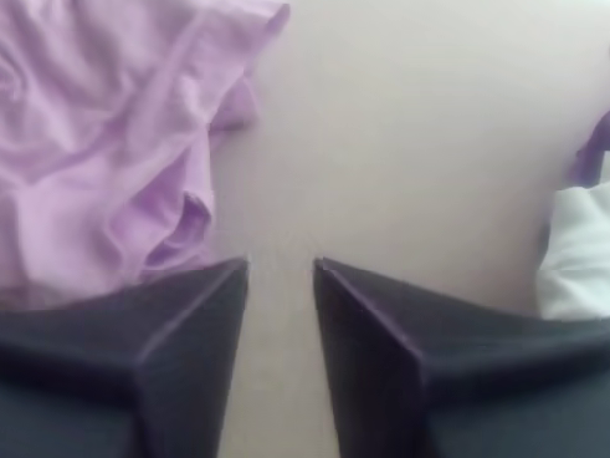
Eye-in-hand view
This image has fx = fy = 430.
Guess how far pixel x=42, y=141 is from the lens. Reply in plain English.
From the viewpoint of this photo, pixel x=42, y=141 is 14.8 cm away.
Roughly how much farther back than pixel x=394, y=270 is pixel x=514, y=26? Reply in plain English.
The camera's distance to pixel x=514, y=26 is greater than its distance to pixel x=394, y=270 by 3.5 cm.
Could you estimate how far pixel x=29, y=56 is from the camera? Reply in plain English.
Looking through the camera, pixel x=29, y=56 is about 15.3 cm away.
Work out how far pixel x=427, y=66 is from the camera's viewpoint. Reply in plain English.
Along the camera's viewing axis, pixel x=427, y=66 is 20.9 cm out.
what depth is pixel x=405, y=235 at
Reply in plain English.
In this image, the depth of pixel x=405, y=235 is roughly 19.0 cm.
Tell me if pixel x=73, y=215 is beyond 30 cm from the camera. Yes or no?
no
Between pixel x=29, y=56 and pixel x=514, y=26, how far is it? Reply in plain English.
The direct distance between pixel x=514, y=26 and pixel x=29, y=56 works out to 27.3 cm.
